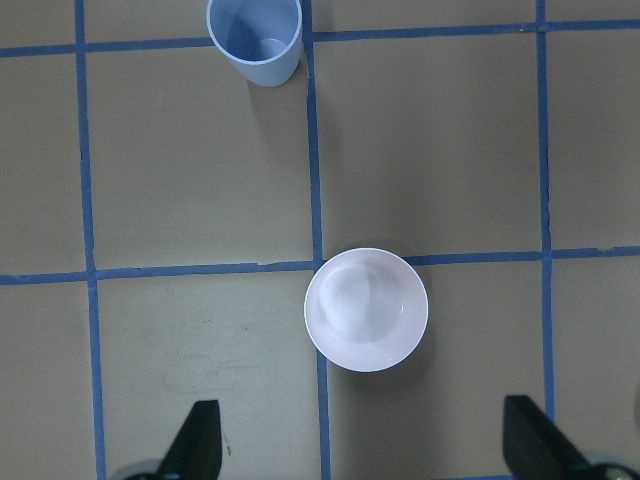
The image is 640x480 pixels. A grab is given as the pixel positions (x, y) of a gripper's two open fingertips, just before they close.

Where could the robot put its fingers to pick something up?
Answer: [[362, 377], [363, 334]]

